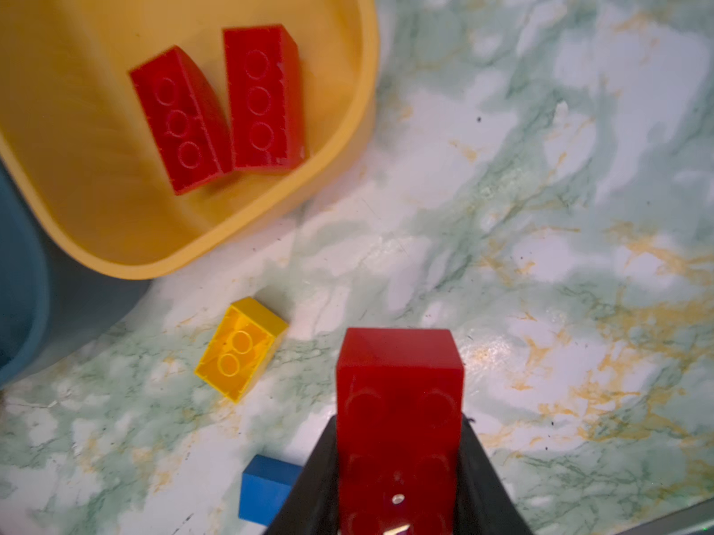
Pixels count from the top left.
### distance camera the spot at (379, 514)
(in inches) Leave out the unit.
3.0

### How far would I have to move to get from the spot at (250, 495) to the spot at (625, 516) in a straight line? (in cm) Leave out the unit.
23.0

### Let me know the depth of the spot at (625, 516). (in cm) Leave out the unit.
16.6

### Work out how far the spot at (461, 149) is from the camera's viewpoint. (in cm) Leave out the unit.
16.0

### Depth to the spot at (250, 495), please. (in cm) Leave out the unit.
20.3

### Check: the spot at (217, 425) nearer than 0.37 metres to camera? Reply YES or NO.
YES

